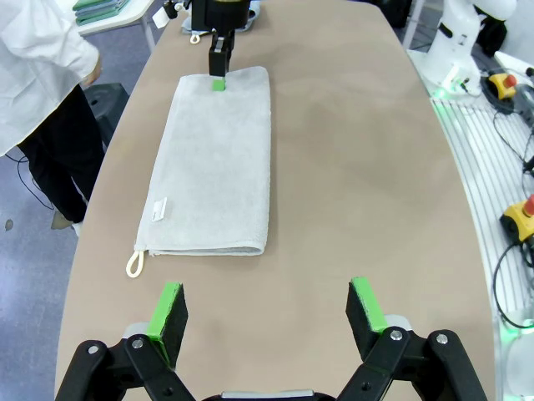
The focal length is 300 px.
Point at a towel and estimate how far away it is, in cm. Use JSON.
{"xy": [206, 206], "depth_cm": 41.1}
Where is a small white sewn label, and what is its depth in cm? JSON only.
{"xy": [158, 213], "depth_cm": 40.5}
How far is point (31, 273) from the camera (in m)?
1.238
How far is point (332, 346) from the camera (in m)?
0.321
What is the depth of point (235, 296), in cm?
35.2
